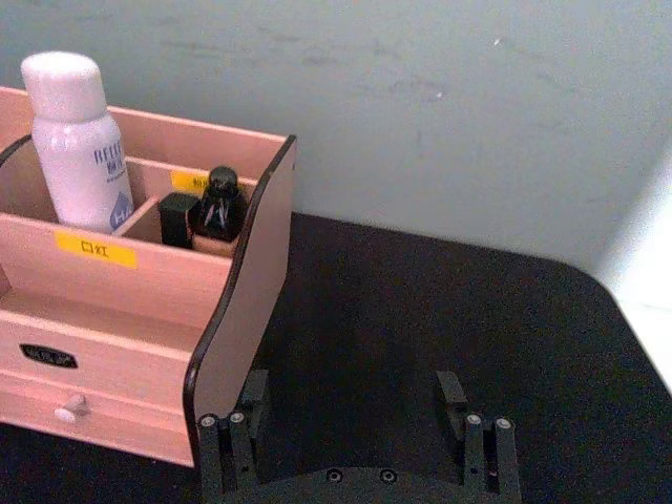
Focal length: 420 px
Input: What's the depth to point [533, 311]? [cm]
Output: The depth is 39.4 cm.
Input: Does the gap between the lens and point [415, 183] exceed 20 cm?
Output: Yes.
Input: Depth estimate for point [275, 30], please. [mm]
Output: The camera is 378 mm from point [275, 30].
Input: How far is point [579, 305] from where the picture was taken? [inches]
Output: The depth is 16.1 in.
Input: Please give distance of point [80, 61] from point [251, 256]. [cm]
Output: That's roughly 13.6 cm.
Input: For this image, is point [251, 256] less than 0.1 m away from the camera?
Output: No.
